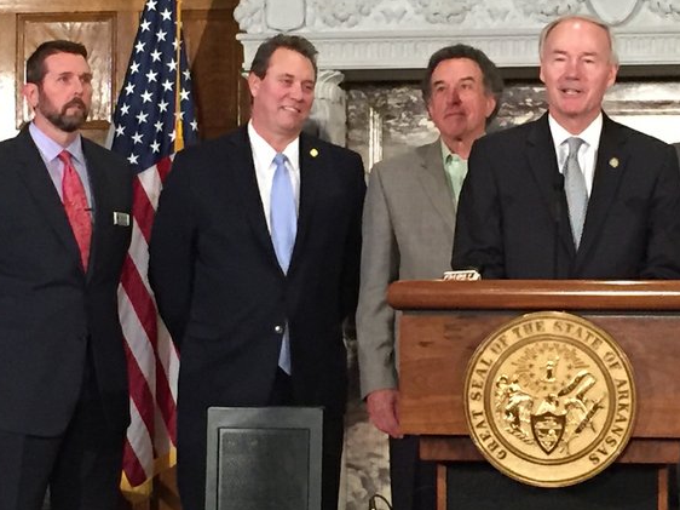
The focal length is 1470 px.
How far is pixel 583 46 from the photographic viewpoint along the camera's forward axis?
119 inches

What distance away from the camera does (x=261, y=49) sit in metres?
4.03

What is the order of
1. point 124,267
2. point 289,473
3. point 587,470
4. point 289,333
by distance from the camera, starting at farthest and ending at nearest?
point 124,267 > point 289,333 > point 289,473 > point 587,470

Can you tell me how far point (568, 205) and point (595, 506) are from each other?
0.68 meters

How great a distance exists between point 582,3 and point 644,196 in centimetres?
192

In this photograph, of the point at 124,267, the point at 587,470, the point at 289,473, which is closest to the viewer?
the point at 587,470

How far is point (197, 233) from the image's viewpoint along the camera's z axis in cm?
401

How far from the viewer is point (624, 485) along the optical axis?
8.48ft

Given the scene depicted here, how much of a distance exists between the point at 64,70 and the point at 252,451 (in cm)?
157

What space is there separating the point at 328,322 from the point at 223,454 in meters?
0.99

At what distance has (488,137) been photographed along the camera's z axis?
311 cm

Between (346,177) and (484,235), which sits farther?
(346,177)

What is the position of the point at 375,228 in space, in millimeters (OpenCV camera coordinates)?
(97, -72, 3970)

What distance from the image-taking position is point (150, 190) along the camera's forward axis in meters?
4.78

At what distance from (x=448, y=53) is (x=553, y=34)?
1.07m

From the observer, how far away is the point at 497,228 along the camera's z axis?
2994mm

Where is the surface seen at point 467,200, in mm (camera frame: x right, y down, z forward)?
(267, -114, 3061)

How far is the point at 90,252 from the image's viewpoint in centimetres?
409

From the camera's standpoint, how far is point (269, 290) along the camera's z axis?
153 inches

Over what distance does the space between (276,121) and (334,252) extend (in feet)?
1.27

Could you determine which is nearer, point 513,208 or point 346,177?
point 513,208

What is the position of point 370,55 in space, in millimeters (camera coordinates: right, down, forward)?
(103, -669, 4915)
